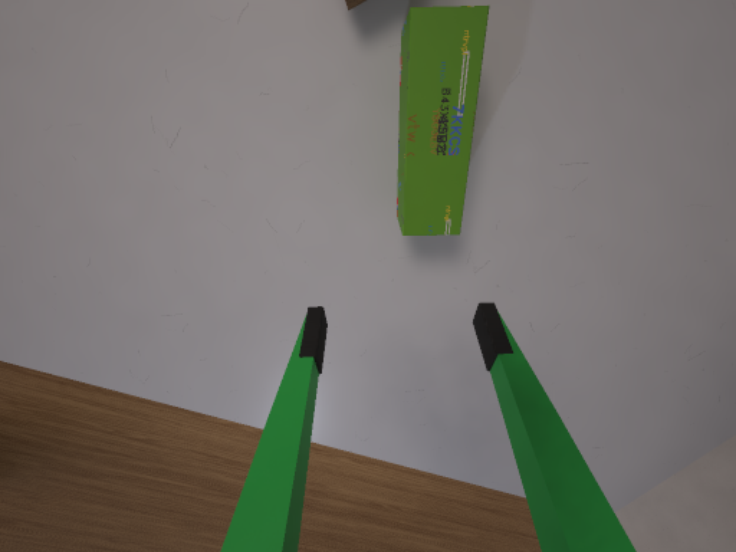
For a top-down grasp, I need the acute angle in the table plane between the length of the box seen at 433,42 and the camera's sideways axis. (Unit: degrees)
About 89°.
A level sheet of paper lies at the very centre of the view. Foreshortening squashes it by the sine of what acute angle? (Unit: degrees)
About 62°.
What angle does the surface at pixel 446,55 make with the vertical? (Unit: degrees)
About 90°.
